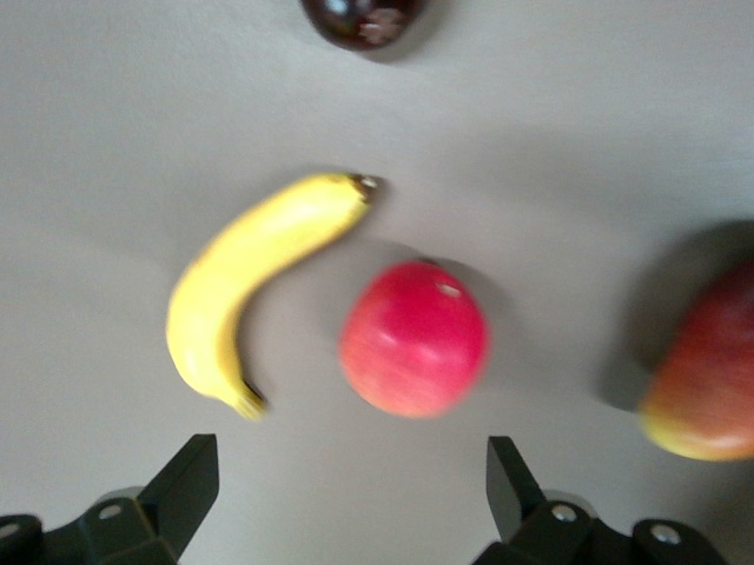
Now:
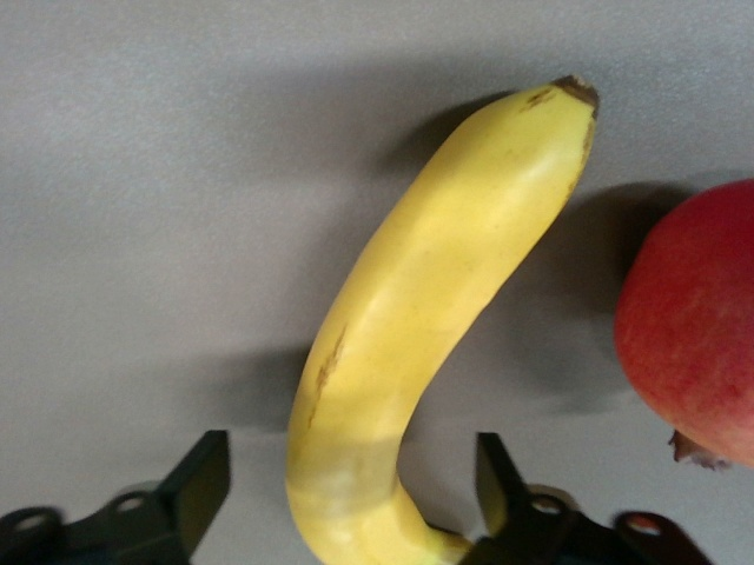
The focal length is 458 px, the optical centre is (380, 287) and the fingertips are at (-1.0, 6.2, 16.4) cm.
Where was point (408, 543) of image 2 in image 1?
[220, 374]
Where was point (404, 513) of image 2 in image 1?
[224, 357]
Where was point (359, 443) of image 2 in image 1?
[206, 304]
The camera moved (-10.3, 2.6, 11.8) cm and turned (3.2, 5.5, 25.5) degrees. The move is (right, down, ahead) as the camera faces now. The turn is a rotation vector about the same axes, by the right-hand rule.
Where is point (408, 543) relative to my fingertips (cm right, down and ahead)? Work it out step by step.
Same point in image 1: (220, 374)
Lens distortion: small
Corrected for the turn = (220, 374) rotated by (-3.2, -5.5, -25.5) degrees = (230, 477)
Shift in x = 230 − 408 = -178 px
Pixels from centre = 230 − 380 = -150 px
Depth = (focal length × move right − pixels from centre × move ahead) / shift = (458 × (-10.3) − (-150) × 11.8) / (-178) = (-4717.4 − (-1770)) / (-178) = -2947.4 / (-178) = 16.6 cm
Right of the camera = (x − centre x) × depth / focal length = (408 − 380) × 16.6 / 458 = 1.0 cm
Down from the camera = (y − centre y) × depth / focal length = (543 − 287) × 16.6 / 458 = 9.3 cm
From the fingertips = (right, down, depth) − fingertips = (1.0, 9.3, 16.6) − (-1.0, 6.2, 16.4) = (2.0, 3.1, 0.2) cm
Is that point where the fingertips would close? no
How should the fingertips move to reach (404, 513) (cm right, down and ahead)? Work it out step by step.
Same point in image 1: (224, 357)
Lens distortion: small
Corrected for the turn = (224, 357) rotated by (-3.2, -5.5, -25.5) degrees = (226, 459)
Shift in x = 226 − 404 = -178 px
Pixels from centre = 226 − 380 = -154 px
Depth = (focal length × move right − pixels from centre × move ahead) / shift = (458 × (-10.3) − (-154) × 11.8) / (-178) = (-4717.4 − (-1817.2)) / (-178) = -2900.2 / (-178) = 16.3 cm
Right of the camera = (x − centre x) × depth / focal length = (404 − 380) × 16.3 / 458 = 0.9 cm
Down from the camera = (y − centre y) × depth / focal length = (513 − 287) × 16.3 / 458 = 8.0 cm
From the fingertips = (right, down, depth) − fingertips = (0.9, 8.0, 16.3) − (-1.0, 6.2, 16.4) = (1.9, 1.8, -0.1) cm
Is that point where the fingertips would close? no
